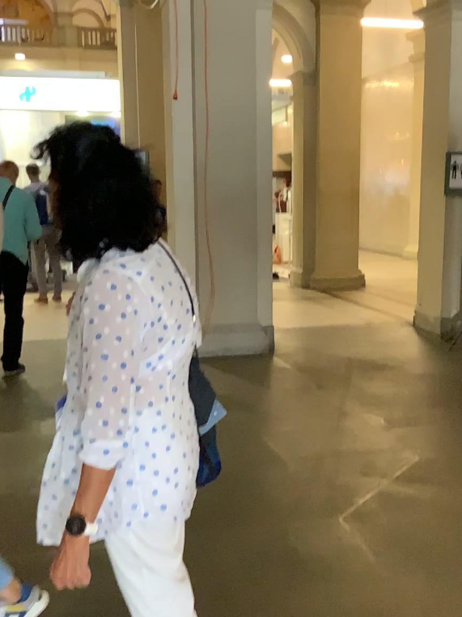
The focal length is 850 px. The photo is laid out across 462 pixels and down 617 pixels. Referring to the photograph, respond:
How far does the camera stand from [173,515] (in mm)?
1945

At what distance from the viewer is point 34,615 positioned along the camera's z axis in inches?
117

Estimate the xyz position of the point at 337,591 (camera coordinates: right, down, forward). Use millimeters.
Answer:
(395, 1051, 3112)

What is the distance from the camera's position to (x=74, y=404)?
5.90 feet

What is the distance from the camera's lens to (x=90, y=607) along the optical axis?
10.1 feet

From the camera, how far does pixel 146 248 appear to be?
73.4 inches

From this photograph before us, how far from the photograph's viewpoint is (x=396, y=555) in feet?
11.1

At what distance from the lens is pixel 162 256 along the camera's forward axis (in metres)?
1.91

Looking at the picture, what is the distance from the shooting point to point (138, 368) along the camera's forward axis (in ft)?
5.98

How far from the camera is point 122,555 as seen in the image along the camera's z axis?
6.30 feet
